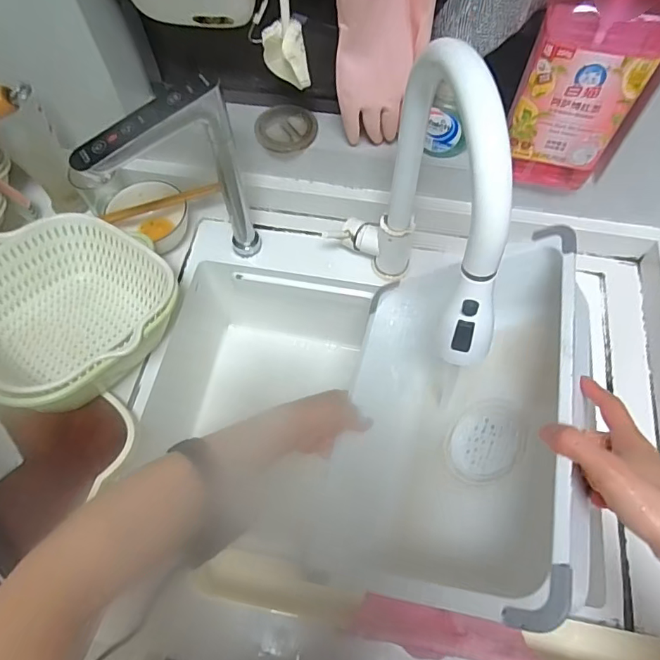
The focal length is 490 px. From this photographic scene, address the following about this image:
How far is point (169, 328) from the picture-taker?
661 millimetres

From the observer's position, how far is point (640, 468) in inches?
12.74

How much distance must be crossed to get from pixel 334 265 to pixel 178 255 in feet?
0.769

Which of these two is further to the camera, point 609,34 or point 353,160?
point 353,160

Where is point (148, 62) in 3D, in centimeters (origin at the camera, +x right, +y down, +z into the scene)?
(-24.4, -36.1, 66.2)

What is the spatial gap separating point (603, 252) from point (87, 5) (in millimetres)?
734

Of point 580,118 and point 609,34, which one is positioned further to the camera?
point 580,118

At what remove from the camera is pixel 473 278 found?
0.384 metres

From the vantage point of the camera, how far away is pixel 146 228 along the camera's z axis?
2.424ft

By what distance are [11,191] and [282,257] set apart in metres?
0.384

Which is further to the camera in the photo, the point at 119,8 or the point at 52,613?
the point at 119,8

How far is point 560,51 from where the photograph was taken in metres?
0.478

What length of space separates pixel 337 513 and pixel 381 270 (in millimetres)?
340

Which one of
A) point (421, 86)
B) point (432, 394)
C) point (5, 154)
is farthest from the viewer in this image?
point (5, 154)

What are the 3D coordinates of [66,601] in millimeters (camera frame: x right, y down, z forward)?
(-145, 149, 270)

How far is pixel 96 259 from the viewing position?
67.5 cm

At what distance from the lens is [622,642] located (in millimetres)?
492

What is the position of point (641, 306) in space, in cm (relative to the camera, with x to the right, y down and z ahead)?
(42.9, -3.2, 67.6)

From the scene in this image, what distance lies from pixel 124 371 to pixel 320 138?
414 millimetres

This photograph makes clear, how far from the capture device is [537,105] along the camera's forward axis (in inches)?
20.69

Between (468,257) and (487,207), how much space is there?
0.141 feet

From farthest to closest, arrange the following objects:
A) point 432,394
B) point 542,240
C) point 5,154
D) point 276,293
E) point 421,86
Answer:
1. point 276,293
2. point 5,154
3. point 432,394
4. point 542,240
5. point 421,86

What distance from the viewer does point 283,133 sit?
65.0cm
